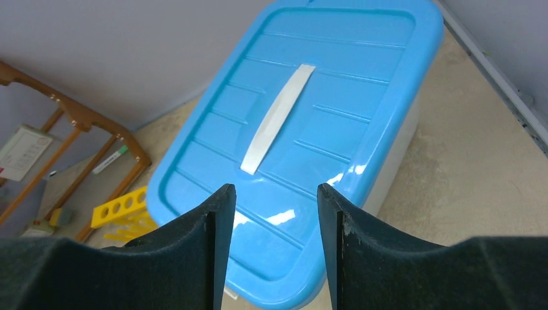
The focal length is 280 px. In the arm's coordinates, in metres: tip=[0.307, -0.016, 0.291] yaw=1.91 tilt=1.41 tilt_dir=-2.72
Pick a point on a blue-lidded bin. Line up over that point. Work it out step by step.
Blue-lidded bin: at (368, 41)
Going straight down, the gripper lands at: (332, 228)
Gap right in the image ≈ 0.058 m
Gap up in the image ≈ 0.182 m
Image right, in the arm's axes = (cos(yaw), sin(yaw)) = (cos(1.91), sin(1.91)) = (-0.333, 0.943)
Image up, in the arm's axes = (-sin(yaw), cos(yaw)) = (-0.943, -0.333)
Move = gap right × image right + gap up × image up = 0.058 × (-0.333, 0.943) + 0.182 × (-0.943, -0.333) = (-0.191, -0.006) m
Goal = tip + move = (0.307, -0.016) + (-0.191, -0.006) = (0.116, -0.022) m
Length of the move = √((-0.191)² + (-0.006)²) = 0.191 m
Lined up to begin with (within 0.02 m)? 0.191 ≥ 0.02, so no
